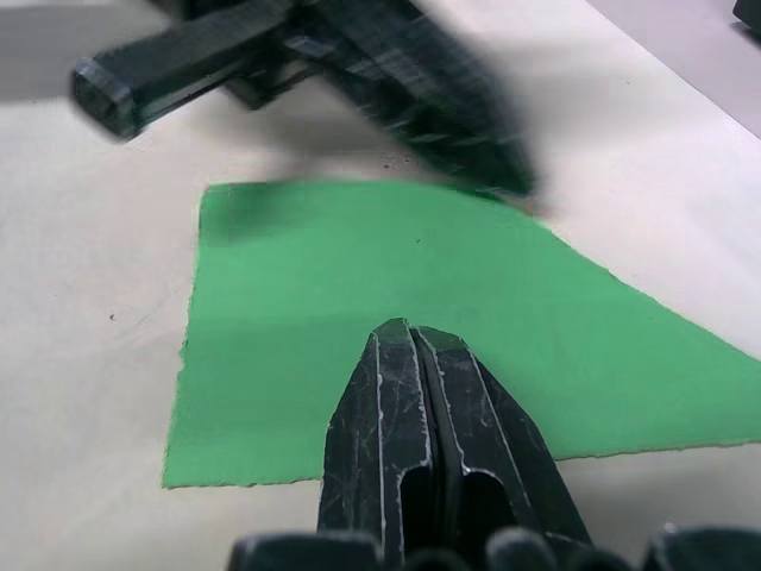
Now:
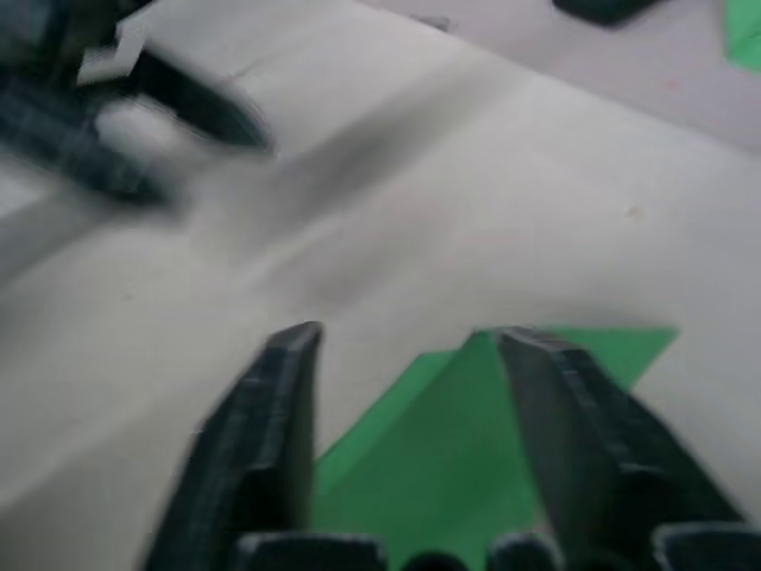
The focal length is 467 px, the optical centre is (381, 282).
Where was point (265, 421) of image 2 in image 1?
on the gripper
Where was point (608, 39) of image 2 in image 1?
out of view
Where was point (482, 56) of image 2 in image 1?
[621, 22]
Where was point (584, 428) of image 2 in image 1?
on the gripper
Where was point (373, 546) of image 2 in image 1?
on the gripper
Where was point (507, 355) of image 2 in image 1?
on the gripper
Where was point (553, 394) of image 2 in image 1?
on the gripper
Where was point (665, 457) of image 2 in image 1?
on the gripper
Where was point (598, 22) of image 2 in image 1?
out of view
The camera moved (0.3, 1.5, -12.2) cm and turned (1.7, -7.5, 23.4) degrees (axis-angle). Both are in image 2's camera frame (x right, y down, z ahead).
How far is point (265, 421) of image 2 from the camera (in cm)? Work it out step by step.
In image 1: it moves with the camera, so can't triangulate
Estimated depth ≈ 6.4 cm
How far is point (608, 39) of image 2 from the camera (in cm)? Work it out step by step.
In image 1: out of view, so can't triangulate
Estimated depth ≈ 26.8 cm
